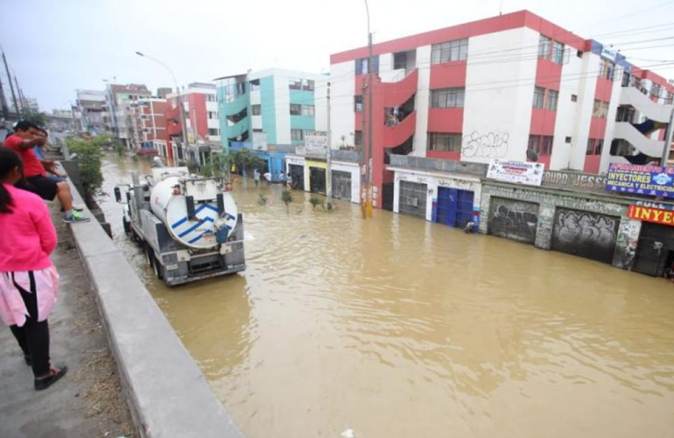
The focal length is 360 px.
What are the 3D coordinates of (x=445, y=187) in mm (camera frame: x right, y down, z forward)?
(5822, -1674, 19266)

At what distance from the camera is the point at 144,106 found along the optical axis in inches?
2496

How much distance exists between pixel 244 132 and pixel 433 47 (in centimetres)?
2534

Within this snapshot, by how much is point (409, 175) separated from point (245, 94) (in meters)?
26.3

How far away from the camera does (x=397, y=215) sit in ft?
72.0

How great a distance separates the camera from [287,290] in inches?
445

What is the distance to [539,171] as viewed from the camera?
1539 cm

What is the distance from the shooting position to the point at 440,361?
783cm

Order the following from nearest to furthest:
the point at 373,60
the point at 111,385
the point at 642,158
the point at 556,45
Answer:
the point at 111,385, the point at 556,45, the point at 373,60, the point at 642,158

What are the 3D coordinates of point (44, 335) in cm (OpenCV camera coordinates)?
(-238, 95, 290)

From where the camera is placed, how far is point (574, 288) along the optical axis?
38.5 ft

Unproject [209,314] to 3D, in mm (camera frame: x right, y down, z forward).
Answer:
(-3494, 2605, 9812)

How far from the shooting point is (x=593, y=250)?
46.4 ft

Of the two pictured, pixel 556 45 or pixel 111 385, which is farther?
pixel 556 45

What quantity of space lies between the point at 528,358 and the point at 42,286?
8.76m

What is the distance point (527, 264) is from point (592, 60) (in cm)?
1866

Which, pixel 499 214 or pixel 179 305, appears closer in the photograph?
pixel 179 305

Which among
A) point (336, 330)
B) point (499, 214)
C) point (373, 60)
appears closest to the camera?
point (336, 330)

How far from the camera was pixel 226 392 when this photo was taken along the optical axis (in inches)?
270

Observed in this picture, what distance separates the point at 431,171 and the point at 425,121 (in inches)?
221

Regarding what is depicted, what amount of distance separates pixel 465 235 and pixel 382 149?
8254mm

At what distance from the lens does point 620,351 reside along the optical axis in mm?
8375

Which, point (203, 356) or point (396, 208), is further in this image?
point (396, 208)
